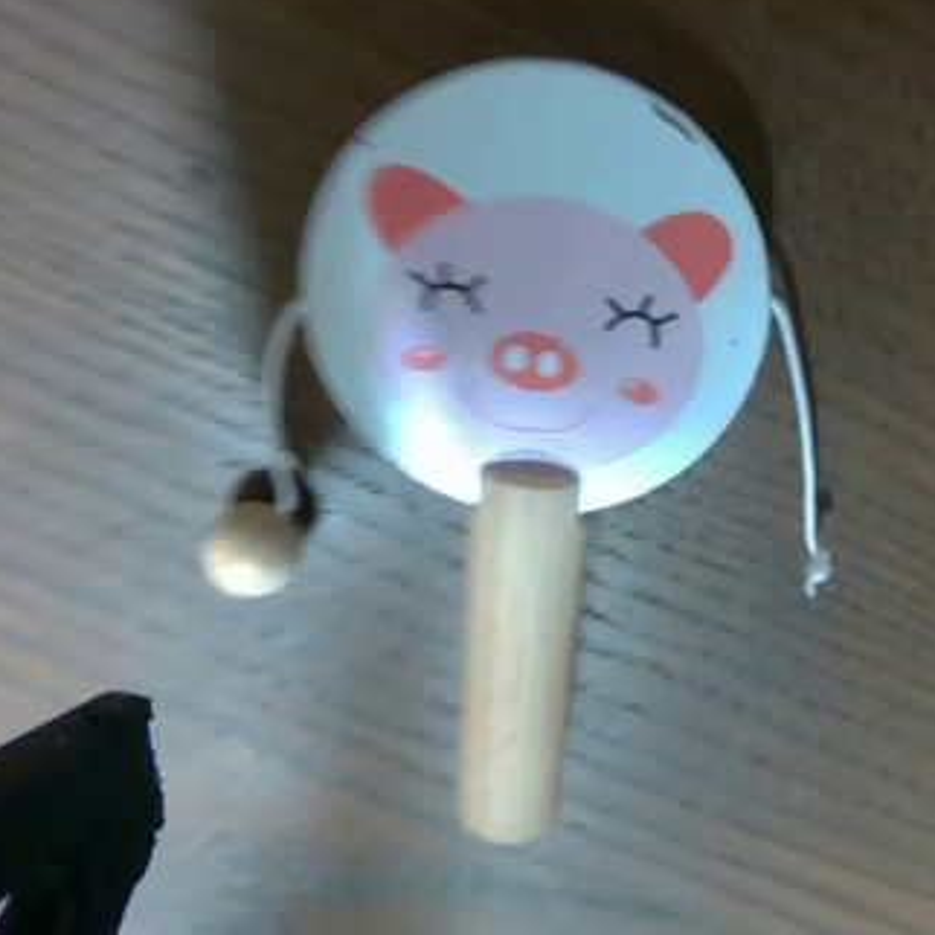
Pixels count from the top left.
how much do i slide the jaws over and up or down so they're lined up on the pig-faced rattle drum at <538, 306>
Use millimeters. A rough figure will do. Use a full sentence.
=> In its own frame, the gripper should go toward the pig-faced rattle drum at <538, 306> by 5 mm to the left and 38 mm up.
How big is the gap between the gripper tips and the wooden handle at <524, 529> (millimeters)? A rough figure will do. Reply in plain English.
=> Straight-line range from the fingertips to the wooden handle at <524, 529>: 26 mm.
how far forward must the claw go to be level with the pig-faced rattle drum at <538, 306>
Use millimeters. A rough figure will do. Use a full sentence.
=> In the pointing direction, the distance still to close between the jaws and the pig-faced rattle drum at <538, 306> is 24 mm.
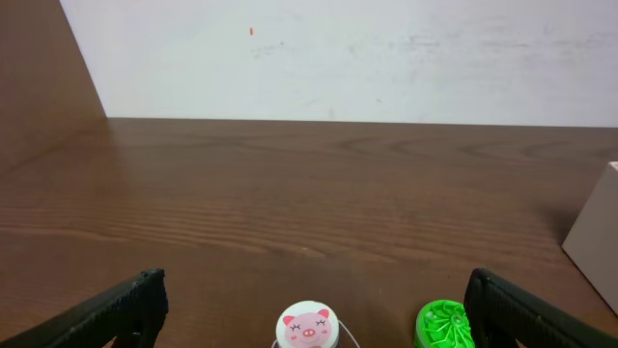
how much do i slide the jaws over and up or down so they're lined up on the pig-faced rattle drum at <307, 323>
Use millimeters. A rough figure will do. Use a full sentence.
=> In its own frame, the gripper should go toward the pig-faced rattle drum at <307, 323> by 2 mm to the left and 144 mm down.
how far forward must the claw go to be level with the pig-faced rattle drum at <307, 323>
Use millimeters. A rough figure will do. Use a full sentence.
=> In the pointing direction, the distance still to close between the jaws and the pig-faced rattle drum at <307, 323> is 101 mm.
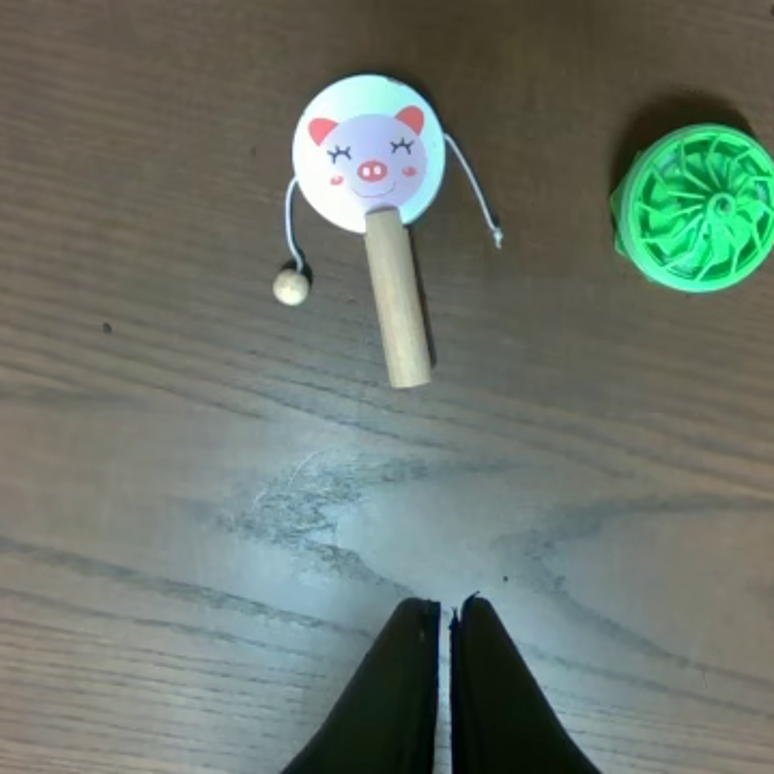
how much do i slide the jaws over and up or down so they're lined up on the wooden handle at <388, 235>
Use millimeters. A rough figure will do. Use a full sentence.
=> In its own frame, the gripper should go toward the wooden handle at <388, 235> by 14 mm to the left and 16 mm up.
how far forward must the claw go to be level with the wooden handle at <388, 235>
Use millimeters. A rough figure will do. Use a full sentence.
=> In the pointing direction, the distance still to close between the jaws and the wooden handle at <388, 235> is 157 mm.
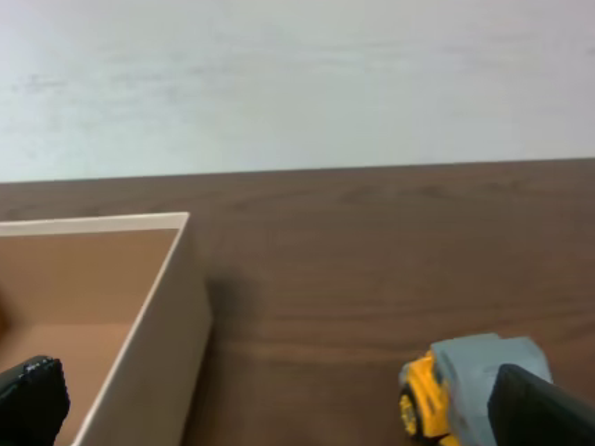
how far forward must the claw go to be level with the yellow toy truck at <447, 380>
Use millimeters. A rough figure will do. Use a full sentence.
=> In the pointing direction, the distance still to close between the jaws and the yellow toy truck at <447, 380> is 99 mm.
